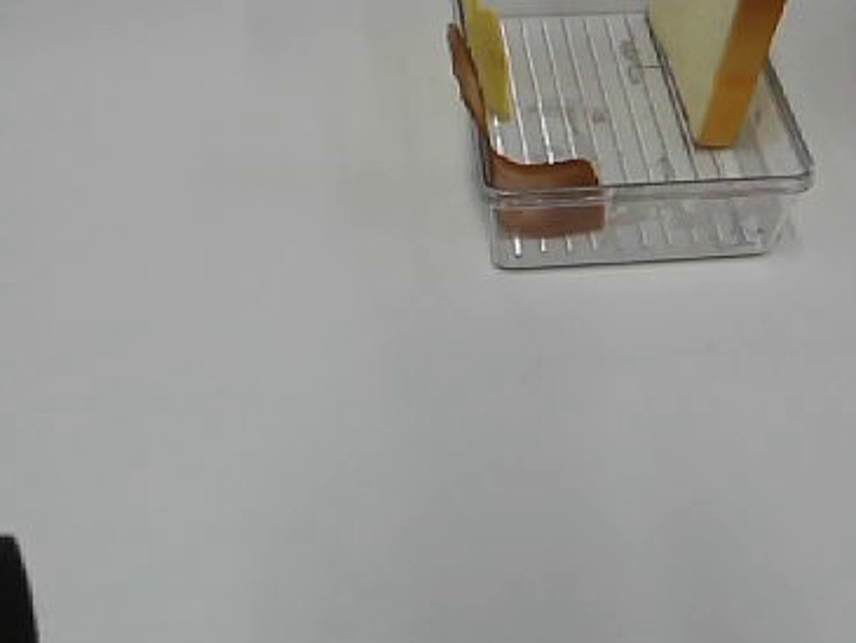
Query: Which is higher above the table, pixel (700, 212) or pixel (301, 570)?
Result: pixel (700, 212)
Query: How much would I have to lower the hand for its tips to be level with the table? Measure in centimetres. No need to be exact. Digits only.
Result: 24
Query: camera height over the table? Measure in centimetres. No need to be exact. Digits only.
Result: 36
